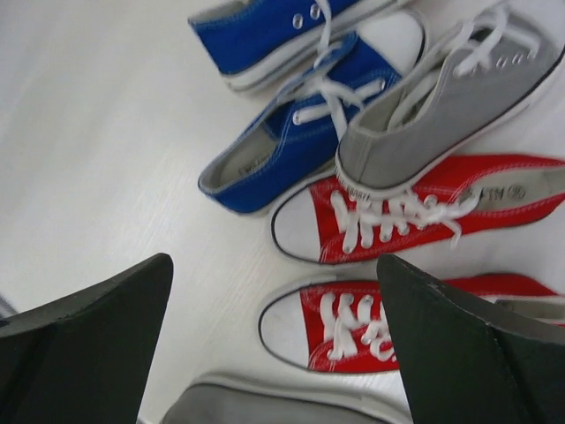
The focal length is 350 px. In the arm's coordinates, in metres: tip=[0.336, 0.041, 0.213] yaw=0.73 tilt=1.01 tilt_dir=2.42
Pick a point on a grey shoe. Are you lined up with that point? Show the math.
Grey shoe: pixel (216, 399)
Where the gripper would land if lowered straight down: (310, 259)
Gap right in the image: about -0.091 m
Gap up in the image: about -0.130 m
Image right, in the arm's axes = (cos(yaw), sin(yaw)) = (cos(0.73), sin(0.73)) = (0.745, 0.667)
Image up, in the arm's axes = (-sin(yaw), cos(yaw)) = (-0.667, 0.745)
Move = gap right * image right + gap up * image up = -0.091 * (0.745, 0.667) + (-0.130) * (-0.667, 0.745) = (0.019, -0.158) m
Target = tip + move = (0.336, 0.041) + (0.019, -0.158) = (0.355, -0.117) m
Length of the move = sqrt(0.019^2 + (-0.158)^2) = 0.159 m
Lined up (within 0.02 m)? 0.159 >= 0.02, so no
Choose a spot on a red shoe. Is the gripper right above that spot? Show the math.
Red shoe: pixel (475, 193)
Where the gripper would land if lowered straight down: (310, 259)
Gap right in the image: about 0.132 m
Gap up in the image: about 0.051 m
Image right, in the arm's axes = (cos(yaw), sin(yaw)) = (cos(0.73), sin(0.73)) = (0.745, 0.667)
Image up, in the arm's axes = (-sin(yaw), cos(yaw)) = (-0.667, 0.745)
Move = gap right * image right + gap up * image up = 0.132 * (0.745, 0.667) + 0.051 * (-0.667, 0.745) = (0.064, 0.126) m
Target = tip + move = (0.336, 0.041) + (0.064, 0.126) = (0.400, 0.167) m
Length of the move = sqrt(0.064^2 + 0.126^2) = 0.141 m
Lined up (within 0.02 m)? 0.141 >= 0.02, so no
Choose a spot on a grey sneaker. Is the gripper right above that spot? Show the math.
Grey sneaker: pixel (495, 64)
Where the gripper would land if lowered straight down: (310, 259)
Gap right in the image: about 0.143 m
Gap up in the image: about 0.145 m
Image right, in the arm's axes = (cos(yaw), sin(yaw)) = (cos(0.73), sin(0.73)) = (0.745, 0.667)
Image up, in the arm's axes = (-sin(yaw), cos(yaw)) = (-0.667, 0.745)
Move = gap right * image right + gap up * image up = 0.143 * (0.745, 0.667) + 0.145 * (-0.667, 0.745) = (0.010, 0.203) m
Target = tip + move = (0.336, 0.041) + (0.010, 0.203) = (0.346, 0.244) m
Length of the move = sqrt(0.010^2 + 0.203^2) = 0.203 m
Lined up (within 0.02 m)? 0.203 >= 0.02, so no
